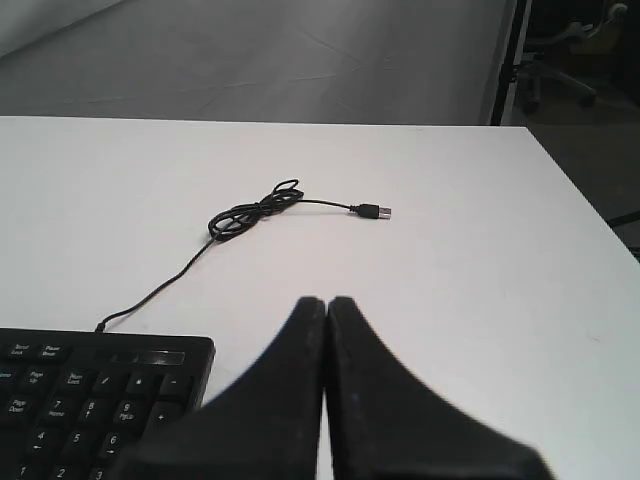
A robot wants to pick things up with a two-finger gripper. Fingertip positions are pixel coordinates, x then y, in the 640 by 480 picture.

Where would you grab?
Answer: [[223, 205], [287, 226]]

